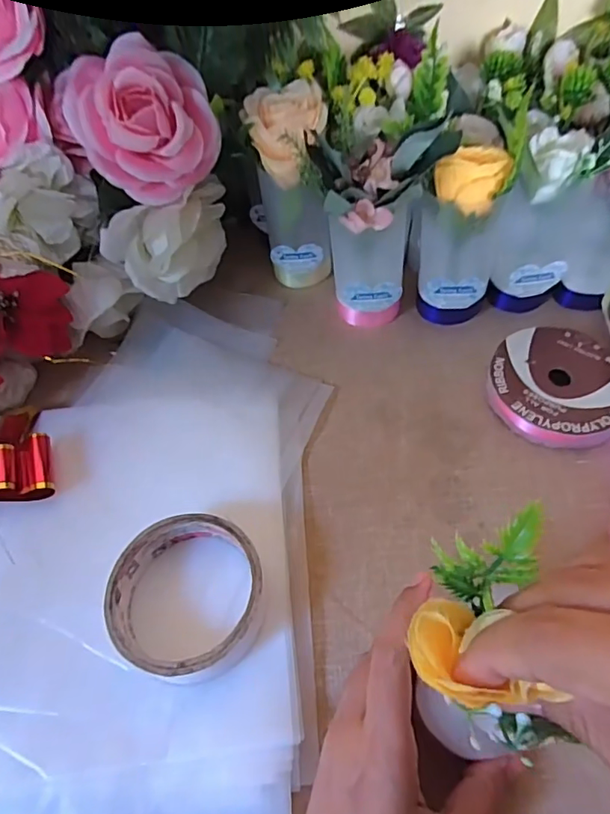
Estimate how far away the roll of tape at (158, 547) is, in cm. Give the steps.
Edges: (186, 513), (186, 683)
True span ≈ 9.5 cm
Apparent span = 683 − 513 = 170 px
Focal length ≈ 510 px
Depth = focal length × true span ÷ apparent span = 510 × 9.5 ÷ 170 = 28.5 cm
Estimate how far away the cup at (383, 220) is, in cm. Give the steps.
Edges: (379, 137), (379, 325)
True span ≈ 14.2 cm
Apparent span = 325 − 137 = 188 px
Depth = focal length × true span ÷ apparent span = 510 × 14.2 ÷ 188 = 38.5 cm
